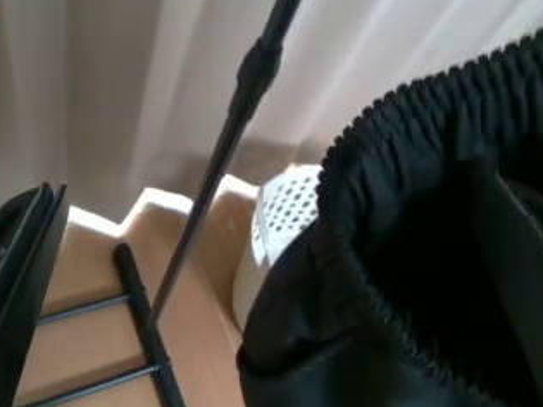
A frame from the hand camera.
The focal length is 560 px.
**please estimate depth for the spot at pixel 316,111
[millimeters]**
1226 mm.

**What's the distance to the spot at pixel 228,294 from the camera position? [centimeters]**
130.4 cm.

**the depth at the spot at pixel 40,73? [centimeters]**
77.7 cm.

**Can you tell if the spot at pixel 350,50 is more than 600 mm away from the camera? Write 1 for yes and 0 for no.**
1

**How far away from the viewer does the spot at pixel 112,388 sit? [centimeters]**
110.5 cm.

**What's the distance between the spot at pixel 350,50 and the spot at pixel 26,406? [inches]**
36.0 in.

